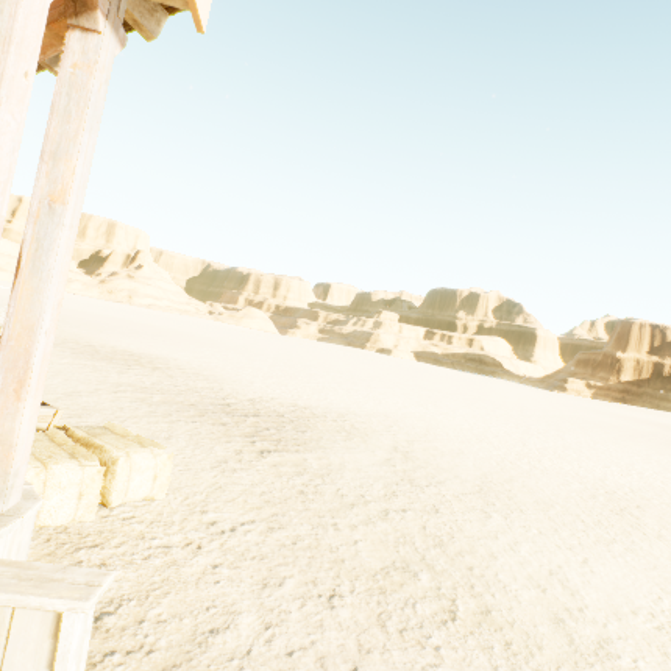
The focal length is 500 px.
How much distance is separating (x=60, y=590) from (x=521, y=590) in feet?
10.5

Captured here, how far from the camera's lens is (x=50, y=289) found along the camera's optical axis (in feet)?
8.51

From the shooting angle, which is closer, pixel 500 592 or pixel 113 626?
pixel 113 626

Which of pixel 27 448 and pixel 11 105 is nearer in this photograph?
pixel 11 105

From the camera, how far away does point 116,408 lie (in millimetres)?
7471

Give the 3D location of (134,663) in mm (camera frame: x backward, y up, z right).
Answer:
(-2272, -1477, -894)

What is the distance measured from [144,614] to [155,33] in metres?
3.24

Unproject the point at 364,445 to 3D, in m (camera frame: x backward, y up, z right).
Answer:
(-8.18, -1.82, 0.49)

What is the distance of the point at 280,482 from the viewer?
5329mm

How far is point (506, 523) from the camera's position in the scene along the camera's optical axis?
5.37 metres

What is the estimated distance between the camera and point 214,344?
29822 mm

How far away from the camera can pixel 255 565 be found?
339 cm

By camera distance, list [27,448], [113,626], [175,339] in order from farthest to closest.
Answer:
[175,339]
[27,448]
[113,626]

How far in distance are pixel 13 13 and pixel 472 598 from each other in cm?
406

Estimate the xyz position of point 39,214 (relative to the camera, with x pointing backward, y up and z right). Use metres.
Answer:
(-2.58, 0.60, -1.48)

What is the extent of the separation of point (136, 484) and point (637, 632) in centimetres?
384

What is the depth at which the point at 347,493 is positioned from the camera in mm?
5381

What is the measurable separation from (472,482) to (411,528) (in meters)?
2.61

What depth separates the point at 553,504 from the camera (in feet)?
21.6

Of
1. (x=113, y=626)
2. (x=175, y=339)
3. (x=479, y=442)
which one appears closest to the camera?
(x=113, y=626)

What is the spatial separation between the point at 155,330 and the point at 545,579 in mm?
31556

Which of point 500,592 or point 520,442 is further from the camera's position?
point 520,442

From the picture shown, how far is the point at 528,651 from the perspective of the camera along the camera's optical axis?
9.59 ft
